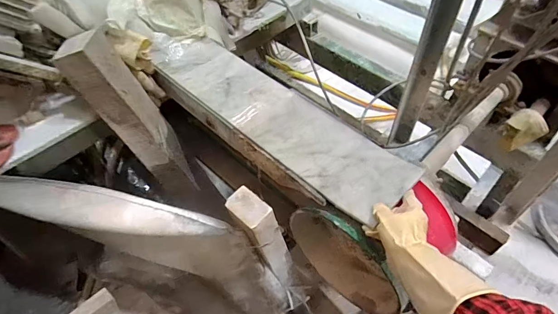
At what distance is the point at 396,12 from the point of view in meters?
2.487

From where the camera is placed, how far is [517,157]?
3.393ft

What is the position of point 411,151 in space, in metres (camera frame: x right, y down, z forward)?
(0.418, -0.016, 1.137)

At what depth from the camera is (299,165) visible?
64.3 centimetres

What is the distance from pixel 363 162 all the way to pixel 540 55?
0.638m

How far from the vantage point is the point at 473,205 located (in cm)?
100.7

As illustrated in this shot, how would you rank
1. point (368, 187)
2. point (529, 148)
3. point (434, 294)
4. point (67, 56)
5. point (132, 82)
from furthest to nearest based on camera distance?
point (529, 148)
point (132, 82)
point (67, 56)
point (368, 187)
point (434, 294)

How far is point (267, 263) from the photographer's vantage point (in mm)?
711

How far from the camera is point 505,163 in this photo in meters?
1.072

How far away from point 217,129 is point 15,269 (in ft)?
3.649

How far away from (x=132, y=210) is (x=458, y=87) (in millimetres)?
942

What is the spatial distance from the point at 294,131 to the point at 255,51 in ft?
3.884

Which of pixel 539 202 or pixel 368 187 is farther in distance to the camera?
pixel 539 202

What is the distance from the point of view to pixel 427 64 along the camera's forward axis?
0.920 metres

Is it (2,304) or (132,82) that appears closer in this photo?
(132,82)

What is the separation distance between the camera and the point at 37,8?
2.289 feet

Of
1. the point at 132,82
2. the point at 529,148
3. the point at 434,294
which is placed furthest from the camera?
the point at 529,148

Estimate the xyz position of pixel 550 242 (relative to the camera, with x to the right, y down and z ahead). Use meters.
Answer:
(1.004, 0.317, 1.316)

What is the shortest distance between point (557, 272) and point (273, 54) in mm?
1536

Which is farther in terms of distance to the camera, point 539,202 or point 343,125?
point 539,202

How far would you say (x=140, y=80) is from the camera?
81.1cm

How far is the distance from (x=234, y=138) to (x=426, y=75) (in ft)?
1.815

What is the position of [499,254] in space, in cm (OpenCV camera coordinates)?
(82.2, 36.3, 132.9)
